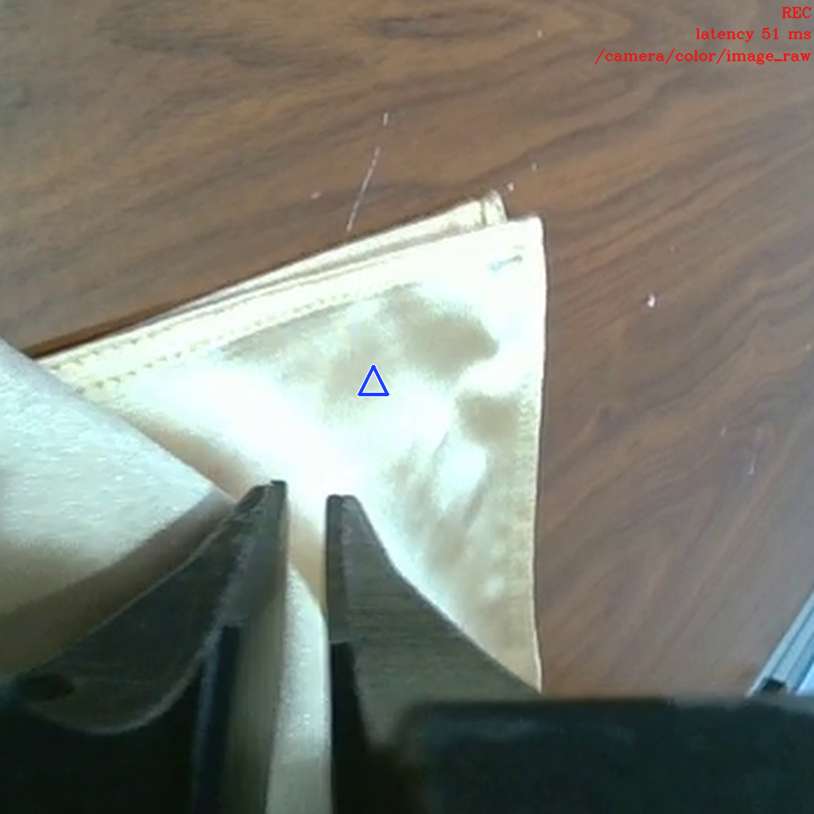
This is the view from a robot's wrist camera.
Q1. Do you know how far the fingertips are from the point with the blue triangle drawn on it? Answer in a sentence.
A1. From the end effector fingertips to the point with the blue triangle drawn on it it is 5 centimeters.

